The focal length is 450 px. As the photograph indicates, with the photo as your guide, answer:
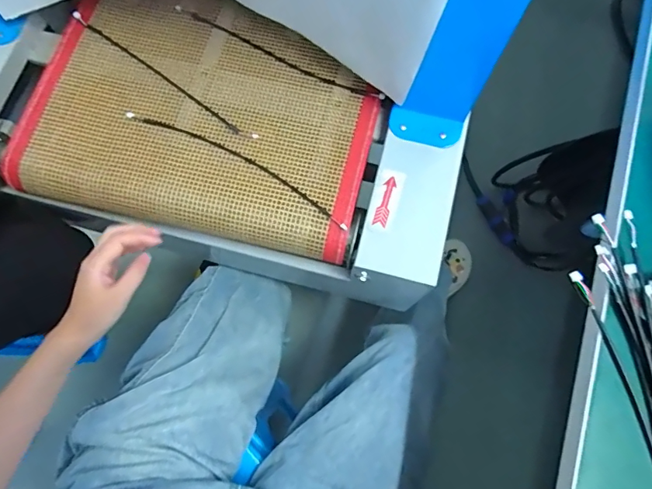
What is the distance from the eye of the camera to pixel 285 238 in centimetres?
48.4

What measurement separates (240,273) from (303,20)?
341mm

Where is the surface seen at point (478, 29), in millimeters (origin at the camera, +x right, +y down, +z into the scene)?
(126, -178, 369)

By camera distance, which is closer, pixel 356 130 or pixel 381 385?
pixel 356 130

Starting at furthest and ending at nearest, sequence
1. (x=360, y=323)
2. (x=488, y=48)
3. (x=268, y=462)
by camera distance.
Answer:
(x=360, y=323), (x=268, y=462), (x=488, y=48)

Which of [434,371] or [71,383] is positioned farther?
[71,383]

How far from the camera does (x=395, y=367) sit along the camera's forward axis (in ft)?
1.874

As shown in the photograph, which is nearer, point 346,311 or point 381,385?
point 381,385

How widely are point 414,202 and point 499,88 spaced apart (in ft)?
2.201

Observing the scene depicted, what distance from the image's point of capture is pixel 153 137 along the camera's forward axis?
1.663 ft

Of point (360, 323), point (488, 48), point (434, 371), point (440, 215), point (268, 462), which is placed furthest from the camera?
point (360, 323)

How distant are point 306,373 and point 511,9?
0.805 meters

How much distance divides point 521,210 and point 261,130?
2.518 feet

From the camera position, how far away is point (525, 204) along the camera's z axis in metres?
1.044

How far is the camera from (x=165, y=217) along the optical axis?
1.662 ft

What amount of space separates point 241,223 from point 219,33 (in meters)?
0.245

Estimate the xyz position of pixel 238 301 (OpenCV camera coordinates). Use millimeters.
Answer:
(-120, 78, 611)

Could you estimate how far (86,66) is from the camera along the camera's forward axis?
0.527m

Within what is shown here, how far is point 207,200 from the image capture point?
0.499 metres

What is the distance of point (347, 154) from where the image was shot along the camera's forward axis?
1.617ft

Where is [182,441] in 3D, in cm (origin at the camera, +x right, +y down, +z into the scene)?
(-16.0, 21.8, 49.4)

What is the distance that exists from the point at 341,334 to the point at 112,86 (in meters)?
0.662

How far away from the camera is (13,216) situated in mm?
584
